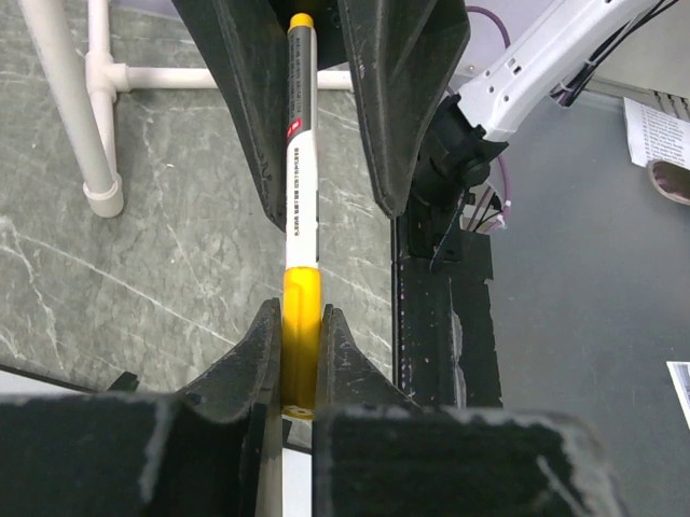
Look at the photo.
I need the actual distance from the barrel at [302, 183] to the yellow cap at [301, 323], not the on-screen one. 4.4 cm
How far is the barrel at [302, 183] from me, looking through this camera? 14.2 cm
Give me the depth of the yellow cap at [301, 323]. 12.4 cm
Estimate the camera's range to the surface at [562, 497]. 3.1 cm
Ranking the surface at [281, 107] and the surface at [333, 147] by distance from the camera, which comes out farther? the surface at [333, 147]
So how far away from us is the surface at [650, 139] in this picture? 80.6 cm
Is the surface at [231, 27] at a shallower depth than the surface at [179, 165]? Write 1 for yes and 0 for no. 1
